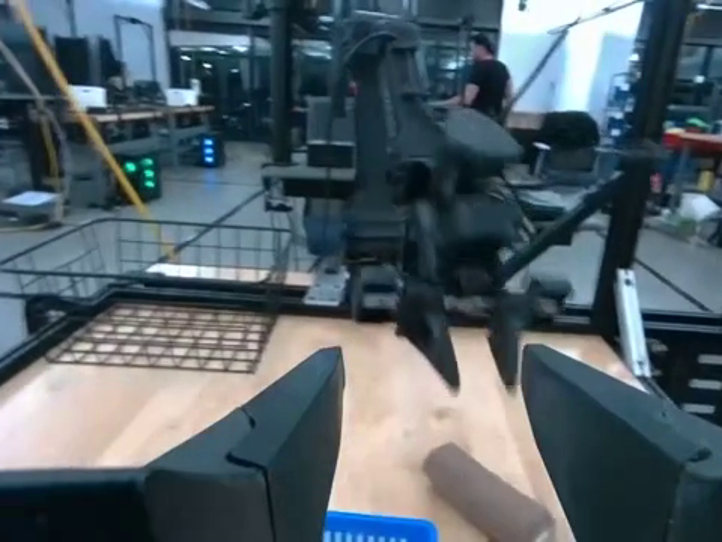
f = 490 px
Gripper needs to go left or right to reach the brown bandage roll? right
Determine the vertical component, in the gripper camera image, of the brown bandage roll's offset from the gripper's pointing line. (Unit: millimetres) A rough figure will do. 233 down
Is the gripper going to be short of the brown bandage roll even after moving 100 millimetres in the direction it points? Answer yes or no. Yes.
